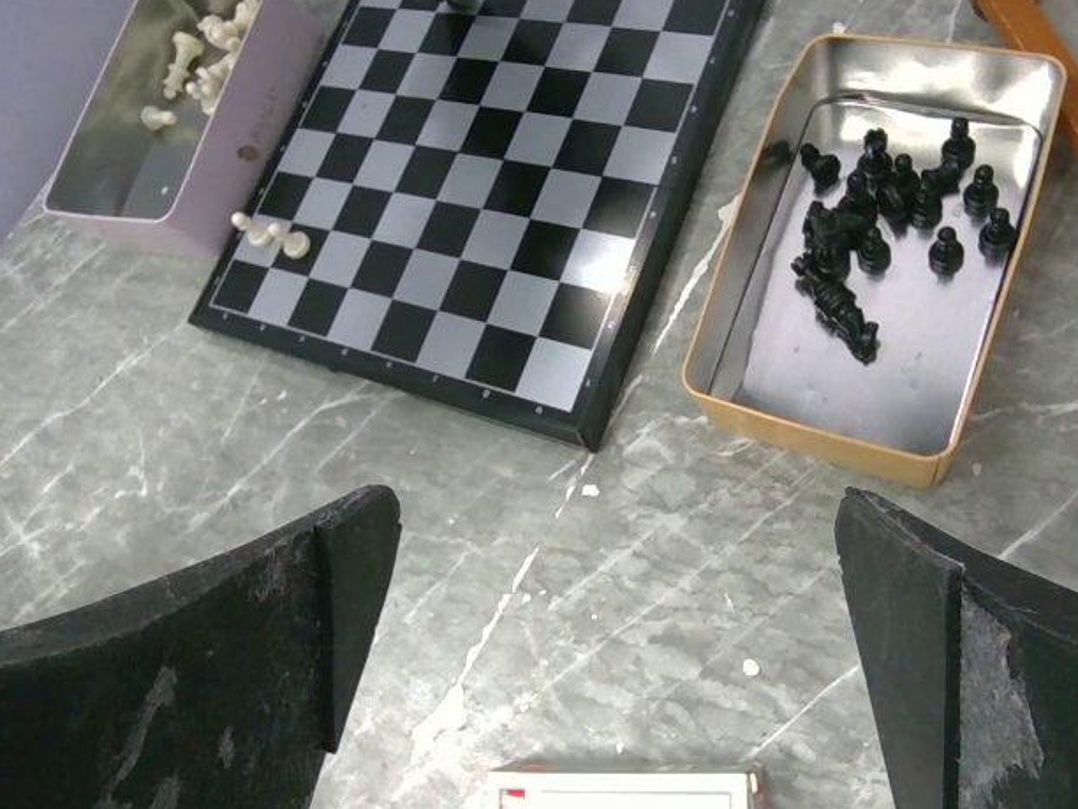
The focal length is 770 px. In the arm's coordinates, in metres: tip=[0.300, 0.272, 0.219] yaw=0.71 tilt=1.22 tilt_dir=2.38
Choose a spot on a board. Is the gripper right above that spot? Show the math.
Board: pixel (483, 173)
Going straight down, the gripper lands at: (760, 605)
Gap right in the image ≈ -0.144 m
Gap up in the image ≈ 0.241 m
Image right, in the arm's axes = (cos(yaw), sin(yaw)) = (cos(0.71), sin(0.71)) = (0.758, 0.652)
Image up, in the arm's axes = (-sin(yaw), cos(yaw)) = (-0.652, 0.758)
Move = gap right * image right + gap up * image up = -0.144 * (0.758, 0.652) + 0.241 * (-0.652, 0.758) = (-0.266, 0.089) m
Target = tip + move = (0.300, 0.272) + (-0.266, 0.089) = (0.034, 0.361) m
Distance to move = sqrt((-0.266)^2 + 0.089^2) = 0.280 m
Lined up (within 0.02 m)? 0.280 >= 0.02, so no
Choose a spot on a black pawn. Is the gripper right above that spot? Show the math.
Black pawn: pixel (945, 256)
Going straight down, the gripper lands at: (760, 605)
Gap right in the image ≈ 0.095 m
Gap up in the image ≈ 0.155 m
Image right, in the arm's axes = (cos(yaw), sin(yaw)) = (cos(0.71), sin(0.71)) = (0.758, 0.652)
Image up, in the arm's axes = (-sin(yaw), cos(yaw)) = (-0.652, 0.758)
Move = gap right * image right + gap up * image up = 0.095 * (0.758, 0.652) + 0.155 * (-0.652, 0.758) = (-0.029, 0.179) m
Target = tip + move = (0.300, 0.272) + (-0.029, 0.179) = (0.271, 0.451) m
Distance to move = sqrt((-0.029)^2 + 0.179^2) = 0.181 m
Lined up (within 0.02 m)? 0.181 >= 0.02, so no
